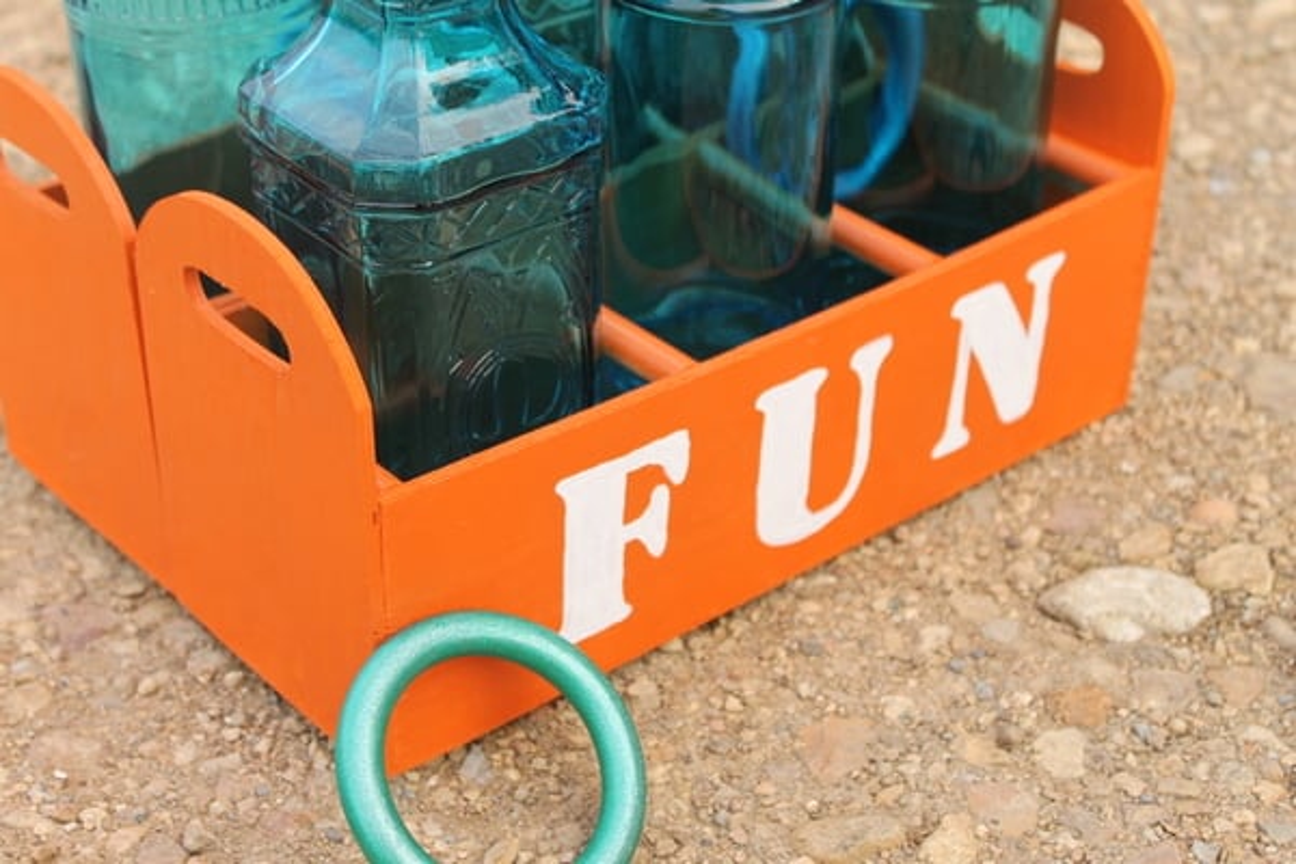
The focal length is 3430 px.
The small pebble near 1128,603 lies at roughly 119.1 cm from the camera.
The real-world distance between the handle cutout near 243,320 and the crate side panel near 759,459 is approximately 17.7 cm.
The Euclidean distance from the spot at pixel 437,59 to the small pebble near 1128,603 measures 31.8 cm.
The camera sees the handle cutout near 243,320 at a depth of 111.5 cm.
Straight-line distance, the white letter n near 999,351 to the spot at pixel 368,592: 27.5 cm.
From the lens, the crate side panel near 759,459 is about 114.5 cm away.
